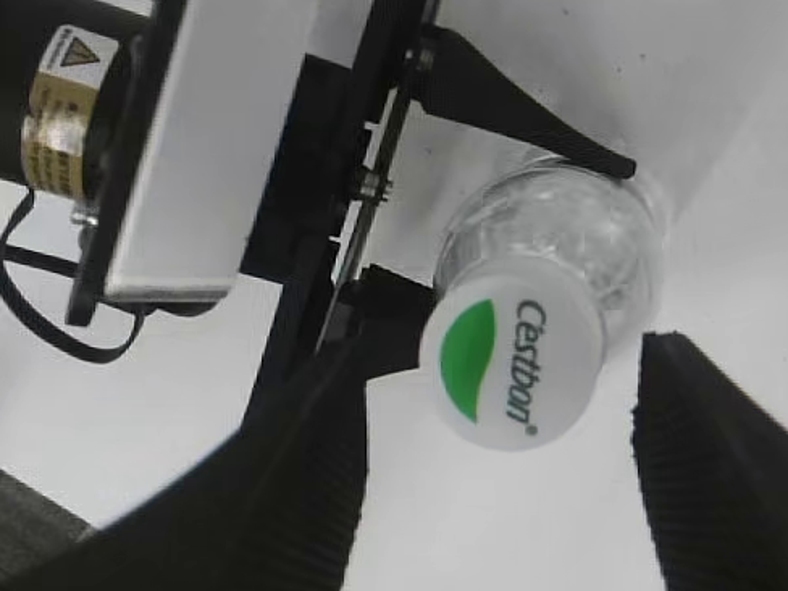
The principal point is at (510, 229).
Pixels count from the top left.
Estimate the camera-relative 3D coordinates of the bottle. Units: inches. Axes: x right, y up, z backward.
(0.2, -0.3, -5.3)
